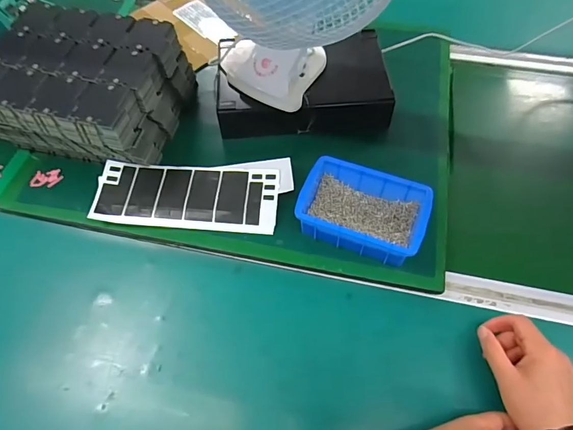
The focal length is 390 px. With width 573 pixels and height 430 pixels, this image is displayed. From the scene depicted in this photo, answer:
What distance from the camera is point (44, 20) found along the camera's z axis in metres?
0.561

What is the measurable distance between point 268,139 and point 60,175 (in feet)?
1.001

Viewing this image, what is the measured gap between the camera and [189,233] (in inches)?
19.89

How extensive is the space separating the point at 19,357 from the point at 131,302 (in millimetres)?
138

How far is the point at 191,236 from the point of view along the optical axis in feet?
1.654

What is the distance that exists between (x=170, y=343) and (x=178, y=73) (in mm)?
376

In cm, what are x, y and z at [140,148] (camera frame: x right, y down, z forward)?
(-19.2, -8.7, 51.8)

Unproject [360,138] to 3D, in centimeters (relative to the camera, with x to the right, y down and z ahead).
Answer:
(10.8, -11.2, 57.6)

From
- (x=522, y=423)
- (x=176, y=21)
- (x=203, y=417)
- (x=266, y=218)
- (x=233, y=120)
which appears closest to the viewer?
(x=522, y=423)

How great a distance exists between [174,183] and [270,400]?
0.297 metres

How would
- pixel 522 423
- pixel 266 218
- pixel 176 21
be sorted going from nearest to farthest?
1. pixel 522 423
2. pixel 266 218
3. pixel 176 21

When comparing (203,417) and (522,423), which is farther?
(203,417)

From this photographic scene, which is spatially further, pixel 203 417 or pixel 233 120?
pixel 233 120

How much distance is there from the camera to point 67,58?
1.710 feet

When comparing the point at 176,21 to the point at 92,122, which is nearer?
the point at 92,122

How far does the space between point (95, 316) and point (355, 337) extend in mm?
318

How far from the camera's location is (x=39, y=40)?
543 millimetres

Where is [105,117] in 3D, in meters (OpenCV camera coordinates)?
(-0.210, -0.113, 0.457)

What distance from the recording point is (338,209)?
50.7 cm

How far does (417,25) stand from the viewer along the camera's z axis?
48.26 inches

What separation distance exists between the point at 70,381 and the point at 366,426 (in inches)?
13.16

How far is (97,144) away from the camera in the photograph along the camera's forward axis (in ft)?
1.592

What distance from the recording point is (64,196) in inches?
21.46
